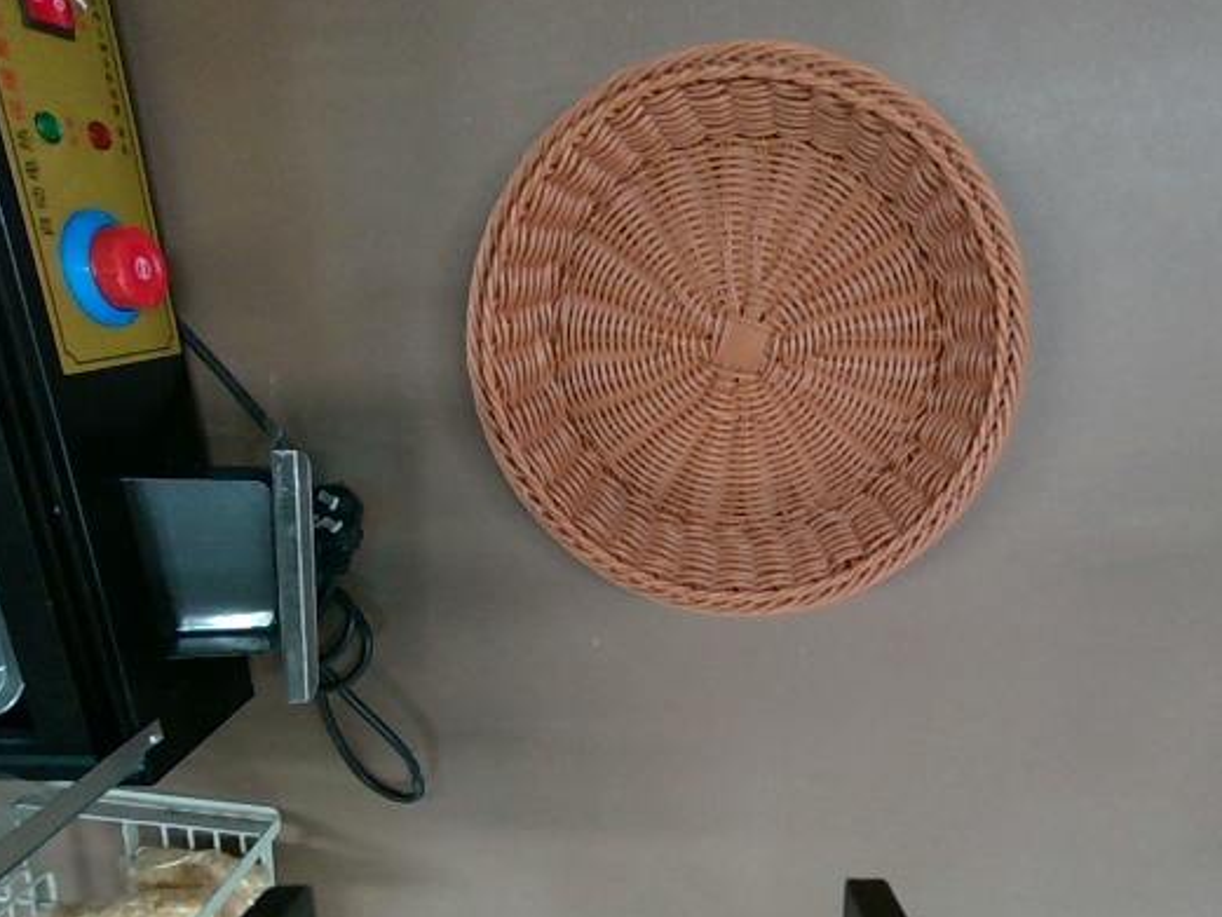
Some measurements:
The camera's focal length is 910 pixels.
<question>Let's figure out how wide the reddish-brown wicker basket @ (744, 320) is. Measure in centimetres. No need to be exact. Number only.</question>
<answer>29</answer>
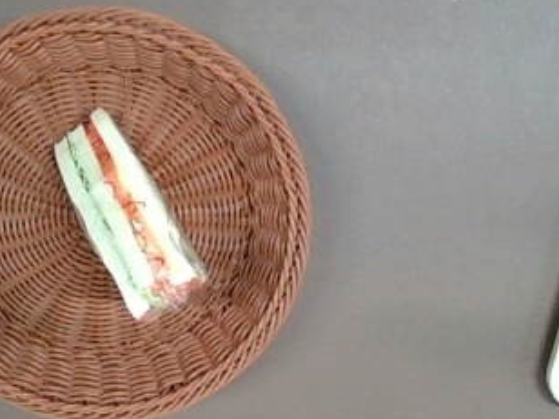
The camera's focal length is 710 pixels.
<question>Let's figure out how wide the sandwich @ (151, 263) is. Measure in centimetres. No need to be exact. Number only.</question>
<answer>6</answer>
